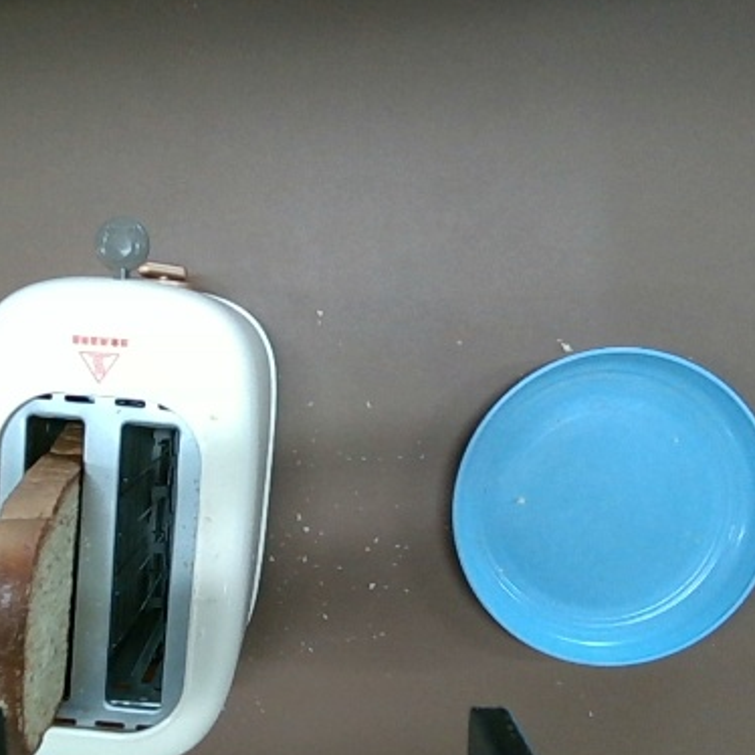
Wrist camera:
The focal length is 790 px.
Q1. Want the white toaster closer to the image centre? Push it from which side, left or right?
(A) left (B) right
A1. A

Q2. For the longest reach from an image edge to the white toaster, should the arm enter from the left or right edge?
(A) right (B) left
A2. A

